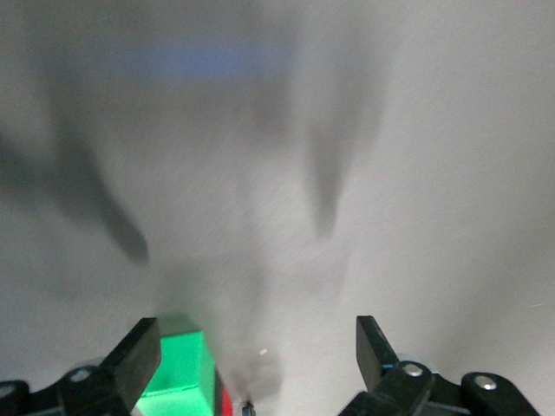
Q1. What is the depth value of the green cube at (179, 373)? Give it in centimeters. Just the number.
A1. 16.5

Q2. Determine whether the point at (79, 34) or the point at (164, 255) is closer to the camera.
A2. point at (79, 34)

Q3. How far apart, point to point, are the point at (311, 100) and the green cube at (179, 373)? Give it in centimeters. Just the number.
A3. 14.2

Q4. Looking at this photo, is the point at (93, 381) or the point at (438, 271) farther from where the picture was taken?
A4. point at (438, 271)

Q5. How far is it from the point at (284, 29) over to the point at (93, 381)? Give it in centimeters. Just the number.
A5. 12.6

